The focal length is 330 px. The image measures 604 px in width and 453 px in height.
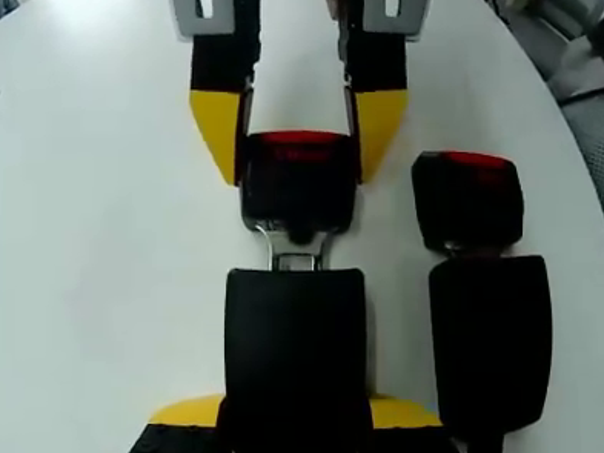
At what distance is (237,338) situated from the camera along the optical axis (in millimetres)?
101

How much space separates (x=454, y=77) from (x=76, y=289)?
27.4 cm

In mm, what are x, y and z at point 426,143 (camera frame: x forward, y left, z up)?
(173, -71, 48)

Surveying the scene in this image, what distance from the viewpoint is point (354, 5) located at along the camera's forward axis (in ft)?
0.334

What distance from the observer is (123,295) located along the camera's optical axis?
139 millimetres

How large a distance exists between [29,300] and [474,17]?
425mm

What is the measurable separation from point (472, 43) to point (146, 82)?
0.863 ft

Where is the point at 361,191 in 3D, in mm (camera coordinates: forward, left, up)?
(160, -30, 18)

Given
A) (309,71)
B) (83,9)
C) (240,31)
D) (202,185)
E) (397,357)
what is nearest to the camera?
(240,31)

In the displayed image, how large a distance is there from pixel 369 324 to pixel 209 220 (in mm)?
89

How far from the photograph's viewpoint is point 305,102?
18.5cm

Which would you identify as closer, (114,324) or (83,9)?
(114,324)

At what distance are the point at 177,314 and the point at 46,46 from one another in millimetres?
364

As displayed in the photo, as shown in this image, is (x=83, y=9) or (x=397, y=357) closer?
(x=397, y=357)

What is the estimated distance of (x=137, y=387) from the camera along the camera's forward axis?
4.79 inches

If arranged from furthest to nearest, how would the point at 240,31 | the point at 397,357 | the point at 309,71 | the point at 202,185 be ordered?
1. the point at 309,71
2. the point at 202,185
3. the point at 397,357
4. the point at 240,31

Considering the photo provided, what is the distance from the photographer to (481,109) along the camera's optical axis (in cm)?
18.6

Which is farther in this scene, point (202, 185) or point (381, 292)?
point (202, 185)

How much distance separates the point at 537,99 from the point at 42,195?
369mm

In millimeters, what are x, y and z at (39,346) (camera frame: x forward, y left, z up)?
(126, 143, -64)

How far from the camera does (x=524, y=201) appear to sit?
0.159 meters

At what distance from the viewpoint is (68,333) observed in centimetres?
13.0

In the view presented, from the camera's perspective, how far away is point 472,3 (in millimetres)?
256
